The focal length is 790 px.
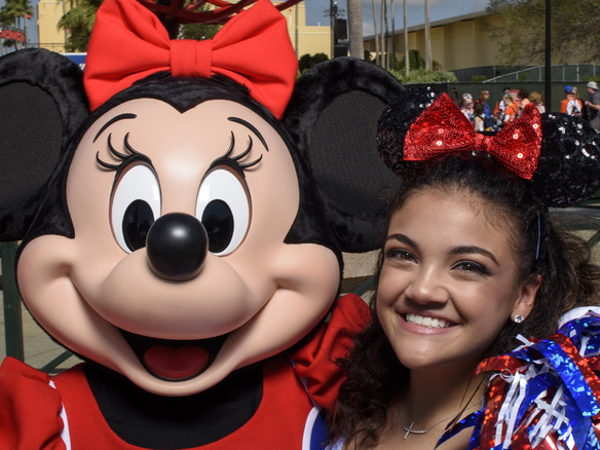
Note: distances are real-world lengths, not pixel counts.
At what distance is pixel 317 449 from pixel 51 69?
141cm

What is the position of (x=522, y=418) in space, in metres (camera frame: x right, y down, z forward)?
(0.40, 0.35, 1.41)

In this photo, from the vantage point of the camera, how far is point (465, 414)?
177 cm

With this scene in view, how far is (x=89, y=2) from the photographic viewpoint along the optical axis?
25.1 m

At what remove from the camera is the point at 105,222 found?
204 centimetres

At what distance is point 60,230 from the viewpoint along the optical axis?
2116mm

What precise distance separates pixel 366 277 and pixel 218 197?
360 centimetres

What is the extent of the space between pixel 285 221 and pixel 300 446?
62cm

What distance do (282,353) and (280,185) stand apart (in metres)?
0.49

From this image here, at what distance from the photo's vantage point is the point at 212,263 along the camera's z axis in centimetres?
191

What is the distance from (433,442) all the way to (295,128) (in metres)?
1.09

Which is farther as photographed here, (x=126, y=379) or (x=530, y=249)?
(x=126, y=379)

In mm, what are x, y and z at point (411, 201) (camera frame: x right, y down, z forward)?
(252, -52, 1785)

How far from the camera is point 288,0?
2.95 metres

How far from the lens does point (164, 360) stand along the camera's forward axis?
2075 millimetres

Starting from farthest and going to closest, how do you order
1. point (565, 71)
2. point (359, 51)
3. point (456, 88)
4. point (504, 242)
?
point (565, 71) → point (456, 88) → point (359, 51) → point (504, 242)

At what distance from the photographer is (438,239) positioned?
1.68 m

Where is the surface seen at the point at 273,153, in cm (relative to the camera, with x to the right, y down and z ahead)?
(-7, -20, 220)

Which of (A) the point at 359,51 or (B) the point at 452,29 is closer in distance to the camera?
(A) the point at 359,51

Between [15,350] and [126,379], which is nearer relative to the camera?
[126,379]

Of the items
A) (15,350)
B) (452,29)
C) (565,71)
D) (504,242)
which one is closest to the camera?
(504,242)

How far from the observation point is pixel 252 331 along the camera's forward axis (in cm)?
211

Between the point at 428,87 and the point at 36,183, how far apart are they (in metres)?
1.25
